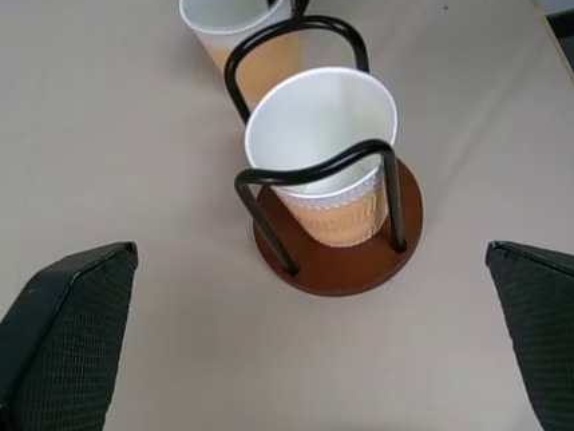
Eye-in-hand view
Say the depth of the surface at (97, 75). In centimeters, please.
About 44.1 cm.

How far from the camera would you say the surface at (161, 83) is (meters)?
About 0.418 m.

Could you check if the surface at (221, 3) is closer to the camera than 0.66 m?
Yes.

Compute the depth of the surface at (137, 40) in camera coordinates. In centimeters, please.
About 44.6 cm.

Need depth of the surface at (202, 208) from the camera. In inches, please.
About 14.1 in.

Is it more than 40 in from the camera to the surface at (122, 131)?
No.

